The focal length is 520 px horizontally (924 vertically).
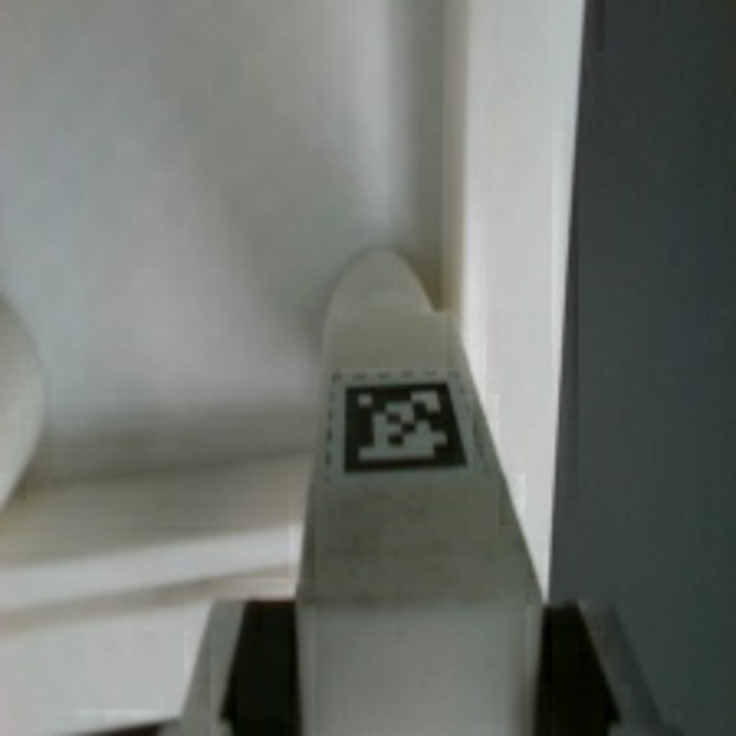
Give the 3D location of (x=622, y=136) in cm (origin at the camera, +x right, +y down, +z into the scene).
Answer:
(7.4, -3.8, 15.5)

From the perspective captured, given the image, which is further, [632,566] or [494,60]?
[632,566]

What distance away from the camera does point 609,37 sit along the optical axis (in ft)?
0.49

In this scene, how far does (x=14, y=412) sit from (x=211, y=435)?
0.05 m

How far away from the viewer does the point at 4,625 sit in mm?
137

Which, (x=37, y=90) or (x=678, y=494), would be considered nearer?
(x=37, y=90)

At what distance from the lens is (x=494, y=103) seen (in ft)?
0.40

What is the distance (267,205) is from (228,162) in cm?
1.2

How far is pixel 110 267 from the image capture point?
146mm

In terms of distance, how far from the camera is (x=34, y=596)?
0.448ft

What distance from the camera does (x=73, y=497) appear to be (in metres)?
0.15

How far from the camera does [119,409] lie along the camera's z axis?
0.15 metres

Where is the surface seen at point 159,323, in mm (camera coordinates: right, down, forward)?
(-62, -6, 150)

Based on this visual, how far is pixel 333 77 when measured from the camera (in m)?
0.14

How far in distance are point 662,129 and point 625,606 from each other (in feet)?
0.31

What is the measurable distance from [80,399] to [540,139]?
13.3cm

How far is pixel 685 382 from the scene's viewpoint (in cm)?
17.3

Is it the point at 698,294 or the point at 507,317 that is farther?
the point at 698,294

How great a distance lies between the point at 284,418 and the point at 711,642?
0.17 m

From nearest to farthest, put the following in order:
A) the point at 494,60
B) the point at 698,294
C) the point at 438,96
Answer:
the point at 494,60 → the point at 438,96 → the point at 698,294

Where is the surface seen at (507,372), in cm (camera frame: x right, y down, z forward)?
(3.5, 0.2, 13.5)

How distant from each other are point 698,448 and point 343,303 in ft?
0.42

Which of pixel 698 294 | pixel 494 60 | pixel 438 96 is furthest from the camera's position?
pixel 698 294
